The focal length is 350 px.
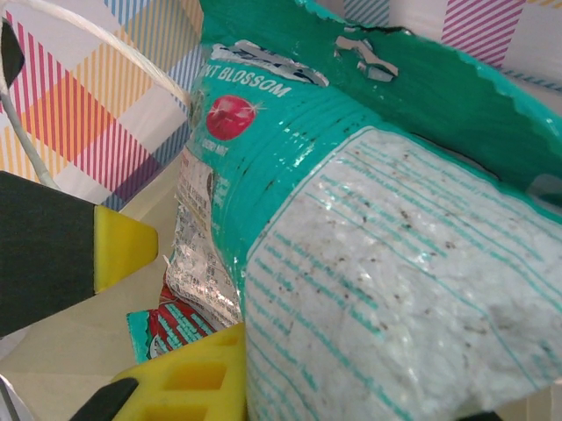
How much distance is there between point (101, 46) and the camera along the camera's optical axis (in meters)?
0.428

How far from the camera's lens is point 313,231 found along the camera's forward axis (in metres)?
0.063

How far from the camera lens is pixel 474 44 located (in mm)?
457

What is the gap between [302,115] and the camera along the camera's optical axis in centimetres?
7.6

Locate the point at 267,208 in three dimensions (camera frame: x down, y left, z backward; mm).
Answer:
(-1, 2, -69)

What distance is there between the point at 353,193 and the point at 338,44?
0.126 feet

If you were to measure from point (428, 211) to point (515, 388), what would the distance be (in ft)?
0.097

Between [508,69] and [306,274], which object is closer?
[306,274]

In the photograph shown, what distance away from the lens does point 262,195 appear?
7.0 centimetres

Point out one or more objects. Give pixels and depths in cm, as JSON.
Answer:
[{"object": "teal snack packet", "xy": [350, 219], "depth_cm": 6.3}]

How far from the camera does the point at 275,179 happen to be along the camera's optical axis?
70 mm

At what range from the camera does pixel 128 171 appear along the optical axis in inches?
21.86

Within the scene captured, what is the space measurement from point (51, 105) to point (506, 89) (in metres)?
0.495

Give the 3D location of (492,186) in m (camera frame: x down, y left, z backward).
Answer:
(-0.005, -0.041, -0.066)

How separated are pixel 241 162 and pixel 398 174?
1.29 inches

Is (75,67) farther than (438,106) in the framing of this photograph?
Yes

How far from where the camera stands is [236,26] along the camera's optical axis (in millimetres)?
98

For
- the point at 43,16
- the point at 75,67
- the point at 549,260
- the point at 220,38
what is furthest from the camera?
the point at 75,67
